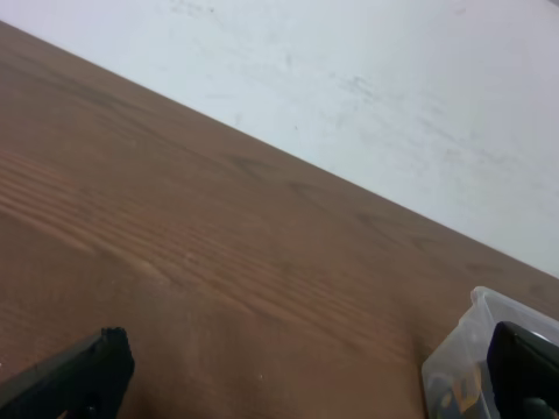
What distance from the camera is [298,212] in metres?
0.488

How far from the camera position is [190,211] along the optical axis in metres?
0.398

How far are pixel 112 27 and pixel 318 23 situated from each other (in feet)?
0.978

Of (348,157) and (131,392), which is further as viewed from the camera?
(348,157)

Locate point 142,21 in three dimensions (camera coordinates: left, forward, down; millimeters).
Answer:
(195, 552, -270)

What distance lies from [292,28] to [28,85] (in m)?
0.342

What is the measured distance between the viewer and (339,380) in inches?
11.99

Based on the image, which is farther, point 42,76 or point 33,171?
point 42,76

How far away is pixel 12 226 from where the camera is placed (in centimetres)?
29.6

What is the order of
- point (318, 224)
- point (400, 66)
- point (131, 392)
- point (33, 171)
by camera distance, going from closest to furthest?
1. point (131, 392)
2. point (33, 171)
3. point (318, 224)
4. point (400, 66)

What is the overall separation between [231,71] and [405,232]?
14.19 inches

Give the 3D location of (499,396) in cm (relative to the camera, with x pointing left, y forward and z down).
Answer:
(-5.3, 8.8, 4.5)

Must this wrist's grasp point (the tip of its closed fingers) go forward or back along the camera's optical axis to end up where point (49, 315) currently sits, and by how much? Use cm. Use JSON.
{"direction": "forward", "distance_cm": 15.8}

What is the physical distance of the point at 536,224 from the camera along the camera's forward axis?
0.640 meters

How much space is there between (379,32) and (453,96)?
0.148 meters

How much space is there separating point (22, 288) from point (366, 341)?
278mm

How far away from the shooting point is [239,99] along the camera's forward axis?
59.0 centimetres

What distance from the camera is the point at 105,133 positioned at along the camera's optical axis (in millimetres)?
449

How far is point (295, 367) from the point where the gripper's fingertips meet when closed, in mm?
221

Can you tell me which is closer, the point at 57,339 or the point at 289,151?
the point at 57,339

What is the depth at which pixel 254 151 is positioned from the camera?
574 millimetres

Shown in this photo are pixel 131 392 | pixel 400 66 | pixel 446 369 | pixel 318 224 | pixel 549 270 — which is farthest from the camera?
pixel 549 270

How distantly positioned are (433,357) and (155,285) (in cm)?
25.2

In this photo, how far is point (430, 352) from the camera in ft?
1.234

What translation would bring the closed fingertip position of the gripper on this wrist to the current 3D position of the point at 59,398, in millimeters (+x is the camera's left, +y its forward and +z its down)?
(45, -23, 1)

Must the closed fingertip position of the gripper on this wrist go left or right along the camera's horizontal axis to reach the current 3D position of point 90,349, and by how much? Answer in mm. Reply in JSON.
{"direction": "left", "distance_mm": 44}

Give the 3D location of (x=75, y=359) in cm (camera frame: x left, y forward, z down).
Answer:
(4.0, 7.6, 2.9)
